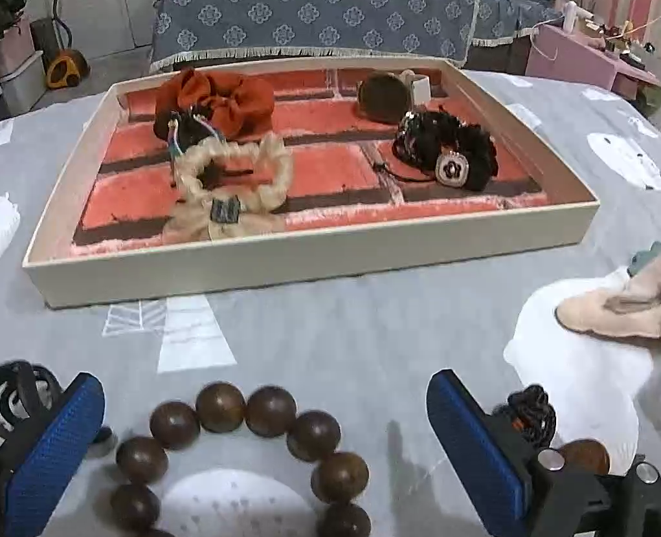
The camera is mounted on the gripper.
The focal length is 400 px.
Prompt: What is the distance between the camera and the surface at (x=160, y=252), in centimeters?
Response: 16.4cm.

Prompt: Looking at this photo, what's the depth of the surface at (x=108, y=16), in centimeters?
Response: 243.7cm.

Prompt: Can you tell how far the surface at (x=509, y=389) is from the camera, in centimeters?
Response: 16.6cm.

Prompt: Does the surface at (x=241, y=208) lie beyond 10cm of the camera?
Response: Yes.

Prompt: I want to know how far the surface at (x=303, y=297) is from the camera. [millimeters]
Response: 195mm.

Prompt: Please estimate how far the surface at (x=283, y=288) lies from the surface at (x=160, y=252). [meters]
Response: 0.063m.

